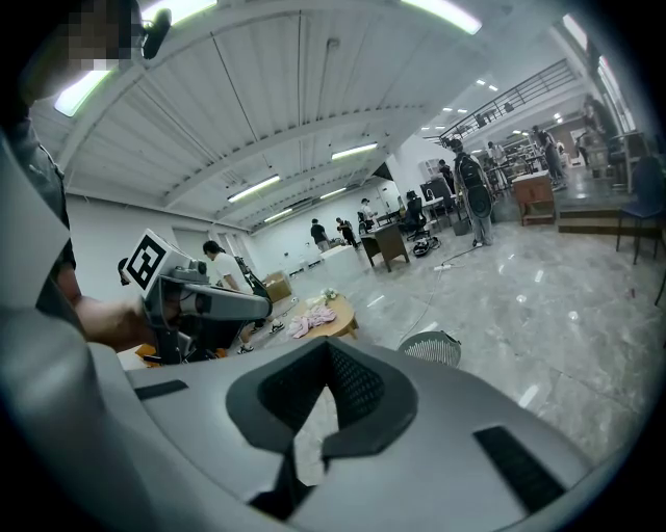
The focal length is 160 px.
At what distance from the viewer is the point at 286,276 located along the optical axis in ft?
15.30

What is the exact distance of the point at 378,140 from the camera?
3.56 meters

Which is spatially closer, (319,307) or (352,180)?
(319,307)

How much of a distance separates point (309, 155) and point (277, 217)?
8.126ft

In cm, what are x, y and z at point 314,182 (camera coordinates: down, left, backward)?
(-254.8, 47.2, -472.3)

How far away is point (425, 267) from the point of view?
7.218 ft

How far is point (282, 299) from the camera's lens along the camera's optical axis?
402.3cm

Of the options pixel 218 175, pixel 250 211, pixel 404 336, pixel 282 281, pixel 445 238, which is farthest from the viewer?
pixel 250 211

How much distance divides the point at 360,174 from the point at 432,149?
9.173 feet

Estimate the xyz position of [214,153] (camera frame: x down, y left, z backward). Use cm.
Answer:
(-167.6, 176.3, -182.2)

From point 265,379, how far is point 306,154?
4.04m

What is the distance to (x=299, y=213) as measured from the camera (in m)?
5.15

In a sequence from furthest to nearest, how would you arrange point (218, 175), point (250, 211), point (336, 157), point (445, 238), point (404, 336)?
point (250, 211), point (336, 157), point (445, 238), point (218, 175), point (404, 336)

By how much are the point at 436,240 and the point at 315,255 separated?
143.30 inches

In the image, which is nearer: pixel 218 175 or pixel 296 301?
pixel 218 175

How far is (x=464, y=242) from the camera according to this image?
2245 millimetres

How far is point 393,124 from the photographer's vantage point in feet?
9.63

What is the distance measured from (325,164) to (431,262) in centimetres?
370.3

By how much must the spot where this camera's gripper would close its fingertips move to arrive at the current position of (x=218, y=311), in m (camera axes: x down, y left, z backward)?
(0.004, 0.121, -0.049)

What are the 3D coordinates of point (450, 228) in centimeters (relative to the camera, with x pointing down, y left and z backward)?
(-84.3, -299.3, -332.8)

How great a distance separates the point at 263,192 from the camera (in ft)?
12.77

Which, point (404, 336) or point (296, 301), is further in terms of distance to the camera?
point (296, 301)

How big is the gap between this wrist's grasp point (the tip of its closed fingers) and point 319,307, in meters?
1.20

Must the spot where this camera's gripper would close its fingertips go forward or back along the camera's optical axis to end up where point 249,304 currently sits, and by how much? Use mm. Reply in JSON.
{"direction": "forward", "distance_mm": 66}

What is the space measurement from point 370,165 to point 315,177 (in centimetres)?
195.0

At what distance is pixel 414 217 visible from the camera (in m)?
3.58

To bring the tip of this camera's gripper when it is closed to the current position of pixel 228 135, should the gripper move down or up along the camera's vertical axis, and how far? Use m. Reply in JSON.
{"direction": "up", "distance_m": 1.863}
